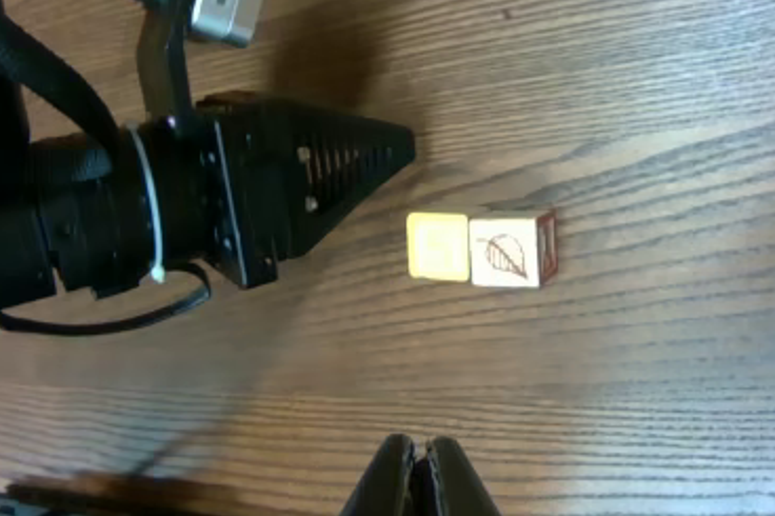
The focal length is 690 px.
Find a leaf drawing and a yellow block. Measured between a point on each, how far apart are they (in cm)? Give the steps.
Leaf drawing: at (504, 255), depth ≈ 29.4 cm
Yellow block: at (439, 228), depth ≈ 30.6 cm
Offset across the image ≈ 3.0 cm
Depth offset = 30.6 - 29.4 = 1.2 cm
Total distance = √(offset across the image² + depth offset²) = √(3.0² + 1.2²) = 3.2 cm
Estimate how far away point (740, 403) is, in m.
0.287
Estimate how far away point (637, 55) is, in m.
0.286
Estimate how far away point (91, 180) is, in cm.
23.4
